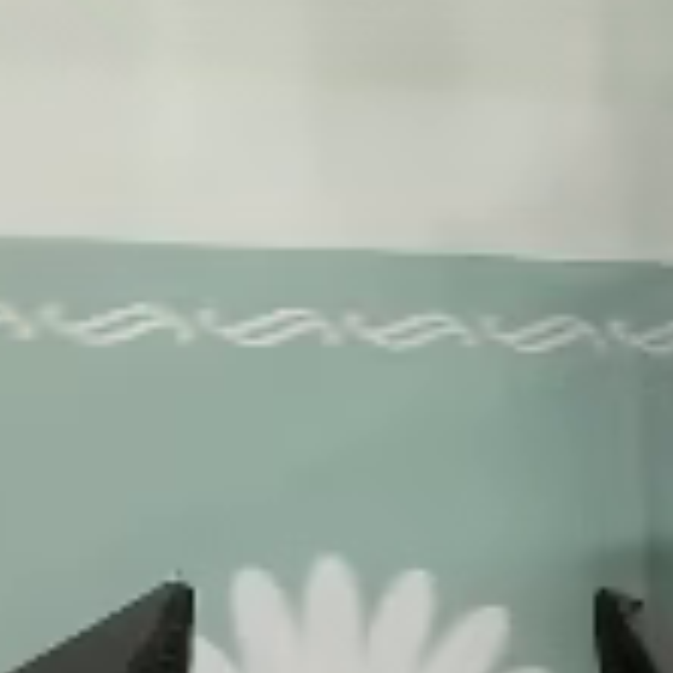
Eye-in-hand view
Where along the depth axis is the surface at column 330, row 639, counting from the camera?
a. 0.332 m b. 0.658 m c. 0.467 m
a.

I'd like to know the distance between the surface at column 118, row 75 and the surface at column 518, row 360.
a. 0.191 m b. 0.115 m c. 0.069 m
b.

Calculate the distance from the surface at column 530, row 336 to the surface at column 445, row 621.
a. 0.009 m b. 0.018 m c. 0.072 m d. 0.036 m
c.

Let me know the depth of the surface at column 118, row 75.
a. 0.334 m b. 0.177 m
a.

